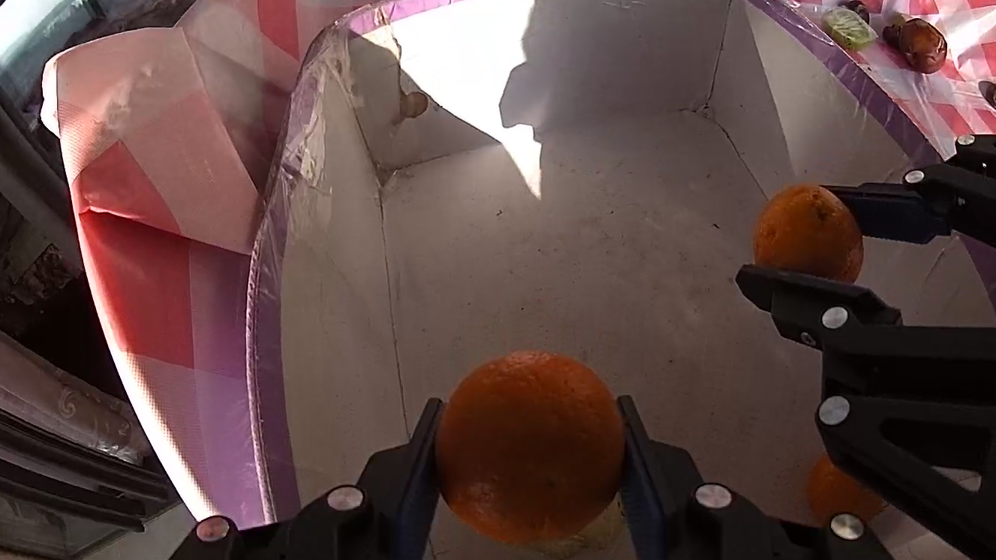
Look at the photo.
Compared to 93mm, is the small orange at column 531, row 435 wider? No
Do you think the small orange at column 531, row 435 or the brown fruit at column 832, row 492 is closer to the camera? The small orange
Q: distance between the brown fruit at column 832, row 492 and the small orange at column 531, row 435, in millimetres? 163mm
